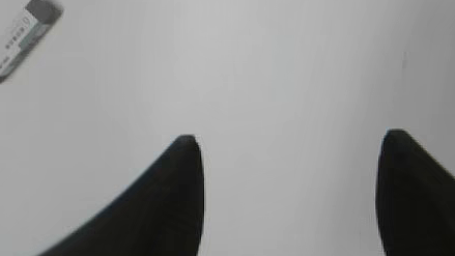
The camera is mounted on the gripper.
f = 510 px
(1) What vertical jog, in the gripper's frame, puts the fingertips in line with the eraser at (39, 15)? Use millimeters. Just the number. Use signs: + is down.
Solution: 25
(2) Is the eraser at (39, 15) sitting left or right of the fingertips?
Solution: left
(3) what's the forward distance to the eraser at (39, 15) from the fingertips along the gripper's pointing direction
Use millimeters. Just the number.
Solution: 193
